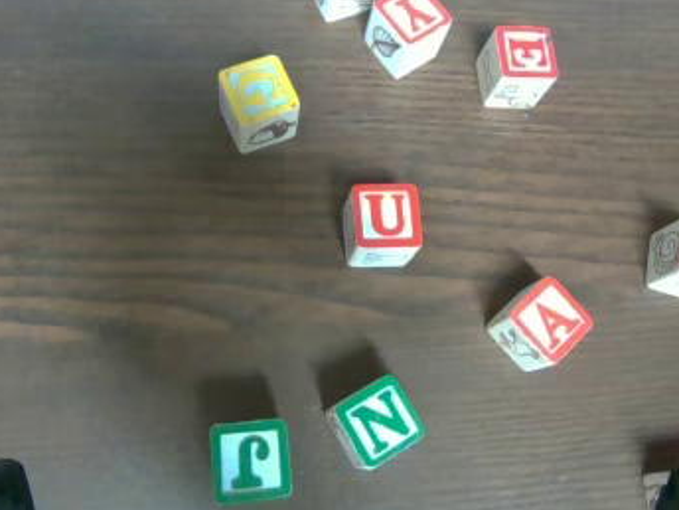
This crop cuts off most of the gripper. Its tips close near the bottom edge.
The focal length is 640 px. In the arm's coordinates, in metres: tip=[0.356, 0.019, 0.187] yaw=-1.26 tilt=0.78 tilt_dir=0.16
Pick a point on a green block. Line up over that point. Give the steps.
Green block: at (249, 441)
Where the gripper would land: (274, 486)
Gap right in the image ≈ -0.010 m
Gap up in the image ≈ 0.017 m
Image right, in the arm's axes = (cos(yaw), sin(yaw)) = (cos(-1.26), sin(-1.26)) = (0.306, -0.952)
Image up, in the arm's axes = (-sin(yaw), cos(yaw)) = (0.952, 0.306)
Move = gap right × image right + gap up × image up = -0.010 × (0.306, -0.952) + 0.017 × (0.952, 0.306) = (0.013, 0.015) m
Target = tip + move = (0.356, 0.019) + (0.013, 0.015) = (0.369, 0.034) m
Length of the move = √(0.013² + 0.015²) = 0.01985 m
Lined up before the move (within 0.02 m)? 0.01985 < 0.02, so yes
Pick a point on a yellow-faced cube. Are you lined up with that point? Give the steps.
Yellow-faced cube: at (259, 99)
Where the gripper would land: (274, 486)
Gap right in the image ≈ -0.014 m
Gap up in the image ≈ 0.168 m
Image right, in the arm's axes = (cos(yaw), sin(yaw)) = (cos(-1.26), sin(-1.26)) = (0.306, -0.952)
Image up, in the arm's axes = (-sin(yaw), cos(yaw)) = (0.952, 0.306)
Move = gap right × image right + gap up × image up = -0.014 × (0.306, -0.952) + 0.168 × (0.952, 0.306) = (0.156, 0.065) m
Target = tip + move = (0.356, 0.019) + (0.156, 0.065) = (0.512, 0.084) m
Length of the move = √(0.156² + 0.065²) = 0.169 m
Lined up (within 0.02 m)? 0.169 ≥ 0.02, so no
